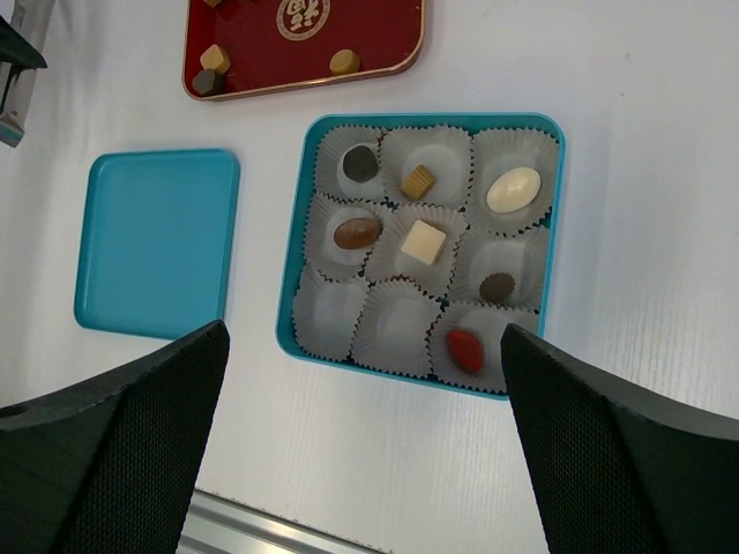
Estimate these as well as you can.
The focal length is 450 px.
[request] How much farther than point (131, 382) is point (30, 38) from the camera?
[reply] Roughly 45.6cm
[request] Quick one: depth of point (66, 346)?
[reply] Roughly 48.3cm
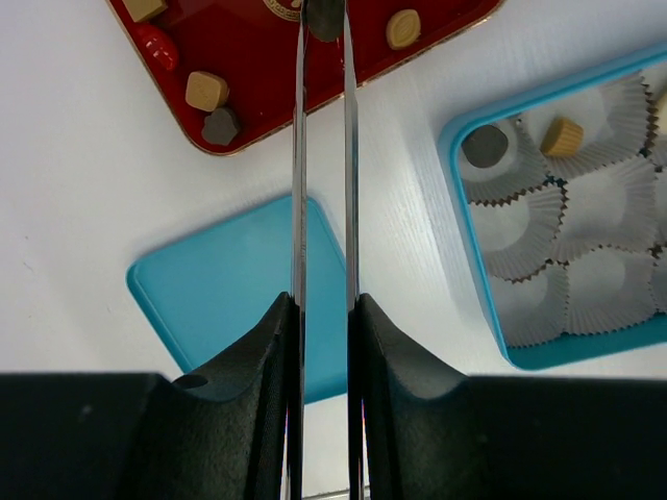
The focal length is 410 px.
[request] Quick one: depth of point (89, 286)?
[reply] Roughly 37.2cm
